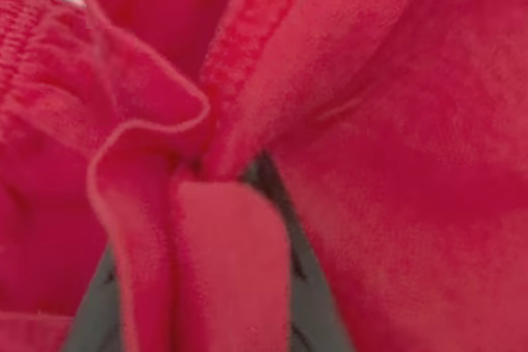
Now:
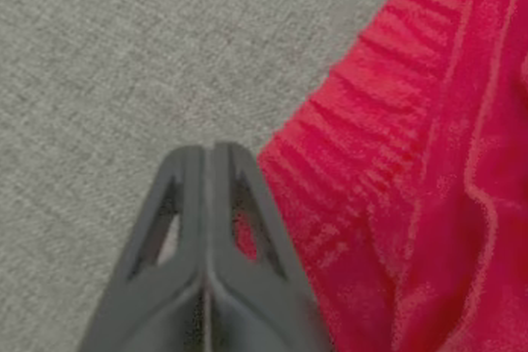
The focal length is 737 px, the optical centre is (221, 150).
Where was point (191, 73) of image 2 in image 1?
out of view
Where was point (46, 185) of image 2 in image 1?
out of view
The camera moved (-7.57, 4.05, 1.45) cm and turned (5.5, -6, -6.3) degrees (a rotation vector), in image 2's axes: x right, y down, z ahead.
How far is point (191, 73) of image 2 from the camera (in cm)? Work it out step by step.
Same point in image 1: out of view, so can't triangulate
Depth ≈ 14.6 cm
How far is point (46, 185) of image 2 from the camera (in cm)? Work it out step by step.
Same point in image 1: out of view, so can't triangulate
Depth ≈ 14.0 cm
